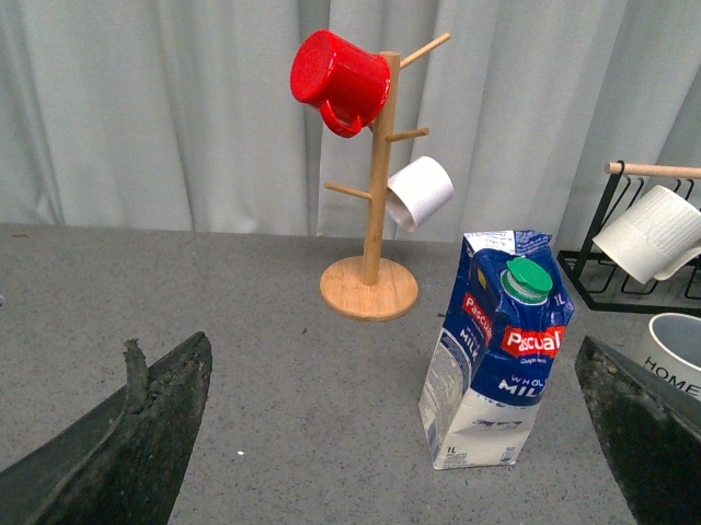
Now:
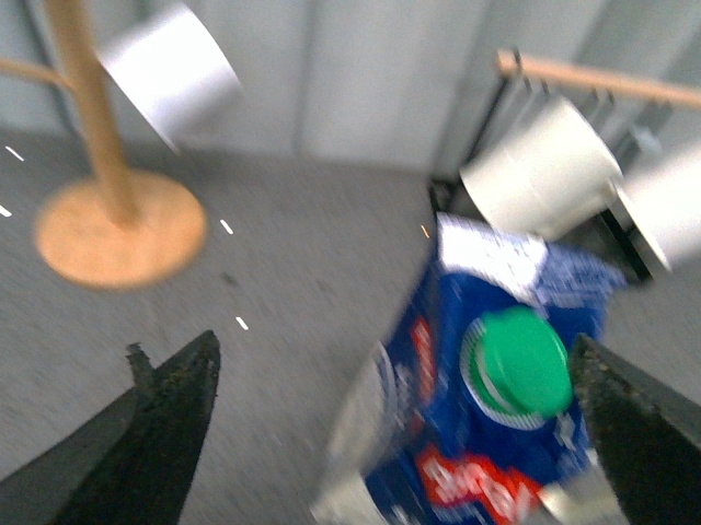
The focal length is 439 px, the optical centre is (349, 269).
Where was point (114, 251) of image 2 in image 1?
[369, 298]
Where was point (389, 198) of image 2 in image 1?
hidden
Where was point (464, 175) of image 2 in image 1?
[598, 241]
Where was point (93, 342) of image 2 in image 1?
[373, 348]
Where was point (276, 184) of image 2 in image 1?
[450, 261]
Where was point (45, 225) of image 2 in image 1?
[325, 285]
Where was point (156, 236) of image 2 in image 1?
[391, 290]
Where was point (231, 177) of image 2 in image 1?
[420, 257]
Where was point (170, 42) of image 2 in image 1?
[423, 172]
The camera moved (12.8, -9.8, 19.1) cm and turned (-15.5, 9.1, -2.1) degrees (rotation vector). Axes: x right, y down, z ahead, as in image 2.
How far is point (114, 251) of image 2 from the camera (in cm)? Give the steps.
In image 1: (369, 298)
Lens distortion: small
Corrected for the turn = (369, 298) rotated by (15.5, -9.1, 2.1) degrees = (299, 177)
Parallax in x = 299 - 114 = 185 px
Pixels from centre = 299 - 349 = -50 px
Depth = (focal length * move right - pixels from centre * move ahead) / parallax = (439 * 12.8 - (-50) * 19.1) / 185 = (5619.2 - (-955)) / 185 = 6574.2 / 185 = 35.5 cm
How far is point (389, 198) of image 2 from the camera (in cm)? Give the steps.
In image 1: hidden, so can't triangulate
Depth by eye ≈ 48.5 cm
